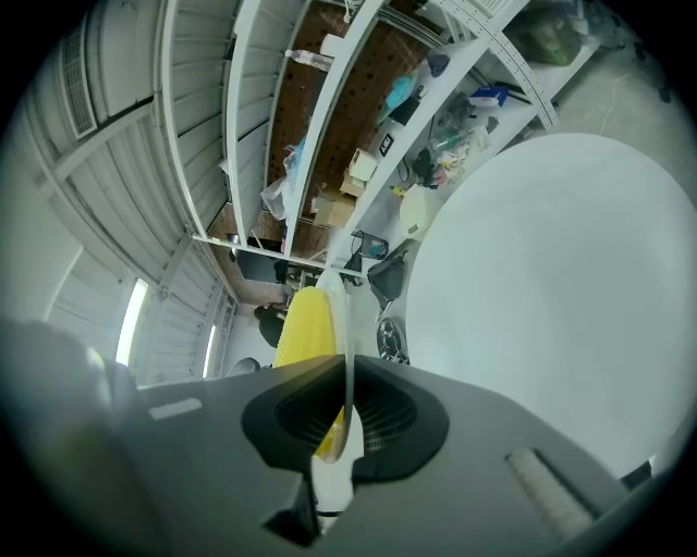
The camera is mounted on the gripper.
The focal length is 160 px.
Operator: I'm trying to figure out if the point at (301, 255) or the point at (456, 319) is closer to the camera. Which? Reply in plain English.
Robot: Of the point at (301, 255) and the point at (456, 319), the shallower in depth is the point at (456, 319).
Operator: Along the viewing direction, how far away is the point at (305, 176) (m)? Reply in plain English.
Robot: The distance between the lens and the point at (305, 176) is 0.81 m.
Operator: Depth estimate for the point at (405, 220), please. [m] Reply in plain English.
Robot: From the viewpoint of this photo, the point at (405, 220) is 0.85 m away.
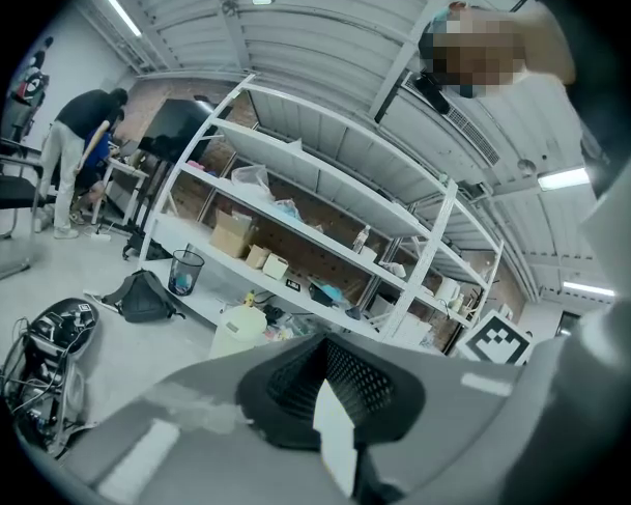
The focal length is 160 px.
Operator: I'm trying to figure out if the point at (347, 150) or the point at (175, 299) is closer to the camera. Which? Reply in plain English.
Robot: Of the point at (347, 150) and the point at (175, 299), the shallower in depth is the point at (175, 299).
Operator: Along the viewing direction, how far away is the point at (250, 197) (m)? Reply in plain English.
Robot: The distance between the lens and the point at (250, 197) is 0.89 m.
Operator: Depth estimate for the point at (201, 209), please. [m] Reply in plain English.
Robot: From the viewpoint of this photo, the point at (201, 209) is 1.39 m away.
